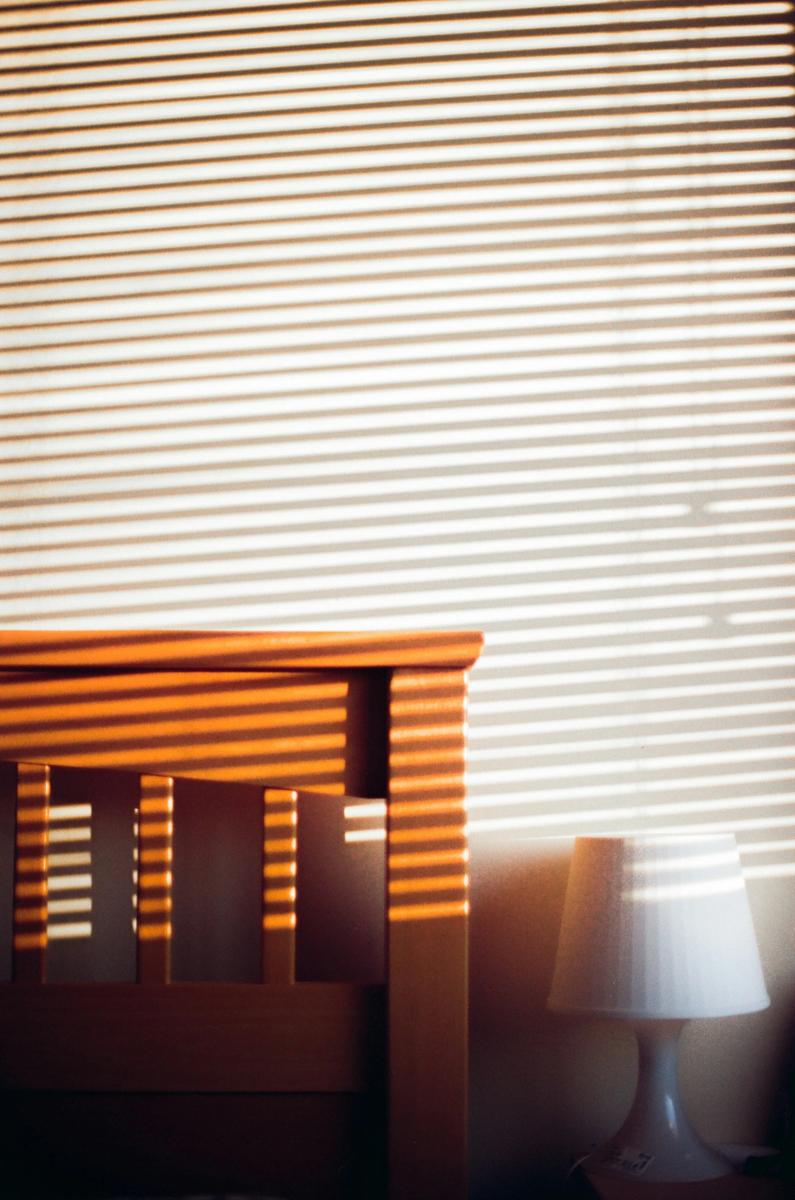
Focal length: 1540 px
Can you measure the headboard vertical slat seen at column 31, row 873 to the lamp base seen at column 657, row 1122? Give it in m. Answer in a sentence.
My estimate is 0.59 m.
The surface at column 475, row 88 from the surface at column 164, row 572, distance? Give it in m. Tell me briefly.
About 0.59 m.
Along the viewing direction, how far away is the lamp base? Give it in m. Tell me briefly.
Roughly 1.35 m.
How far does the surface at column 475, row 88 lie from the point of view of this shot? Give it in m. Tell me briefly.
Roughly 1.58 m.
